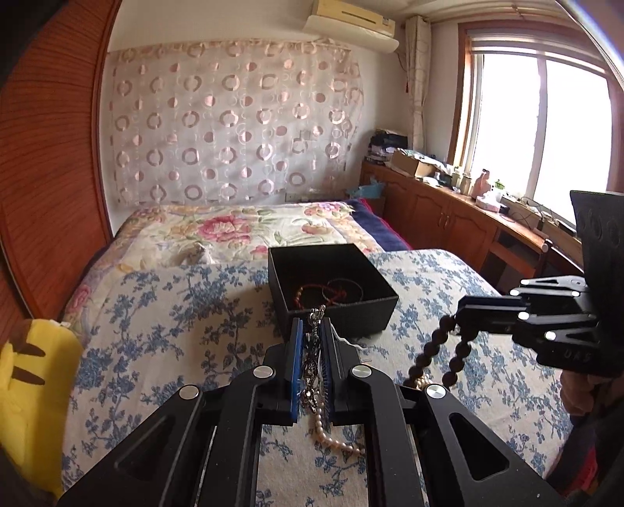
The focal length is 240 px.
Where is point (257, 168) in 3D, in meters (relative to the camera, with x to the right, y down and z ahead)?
(-0.477, -0.851, 1.945)

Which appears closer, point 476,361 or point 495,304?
point 495,304

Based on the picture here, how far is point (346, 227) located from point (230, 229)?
0.611m

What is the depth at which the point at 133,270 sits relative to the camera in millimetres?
701

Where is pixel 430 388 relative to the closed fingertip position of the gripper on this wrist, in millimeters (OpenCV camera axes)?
(41, 7, -64)

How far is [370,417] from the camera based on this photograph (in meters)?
0.061

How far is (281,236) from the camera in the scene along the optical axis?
1.129 metres

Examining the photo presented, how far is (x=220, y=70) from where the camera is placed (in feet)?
4.441

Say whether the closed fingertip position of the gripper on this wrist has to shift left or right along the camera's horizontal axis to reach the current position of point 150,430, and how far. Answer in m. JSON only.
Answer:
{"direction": "left", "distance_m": 0.047}

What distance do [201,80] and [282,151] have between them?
38.92 inches

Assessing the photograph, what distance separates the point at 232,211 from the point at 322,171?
1146 millimetres

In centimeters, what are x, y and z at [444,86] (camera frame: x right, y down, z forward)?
(119.2, -160.5, 145.4)

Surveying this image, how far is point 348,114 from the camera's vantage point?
6.175ft

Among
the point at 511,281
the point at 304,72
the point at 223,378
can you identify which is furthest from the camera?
the point at 304,72

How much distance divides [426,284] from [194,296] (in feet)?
1.207

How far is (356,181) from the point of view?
2329mm

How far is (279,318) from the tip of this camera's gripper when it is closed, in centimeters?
14.8

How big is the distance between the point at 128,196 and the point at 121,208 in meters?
0.139

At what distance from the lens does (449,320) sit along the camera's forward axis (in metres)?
0.153

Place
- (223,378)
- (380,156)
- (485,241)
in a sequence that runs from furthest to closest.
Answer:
(380,156)
(485,241)
(223,378)

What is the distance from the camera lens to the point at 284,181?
2087 millimetres

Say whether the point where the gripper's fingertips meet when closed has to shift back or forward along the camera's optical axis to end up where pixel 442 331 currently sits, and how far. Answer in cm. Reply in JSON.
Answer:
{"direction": "forward", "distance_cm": 2.7}

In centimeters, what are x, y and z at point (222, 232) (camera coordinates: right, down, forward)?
(-42.9, -15.9, 110.0)

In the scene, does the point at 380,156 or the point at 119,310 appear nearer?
the point at 119,310

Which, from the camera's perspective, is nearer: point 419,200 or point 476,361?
point 476,361

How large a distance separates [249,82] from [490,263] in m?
2.224

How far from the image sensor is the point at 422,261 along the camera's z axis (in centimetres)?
44.7
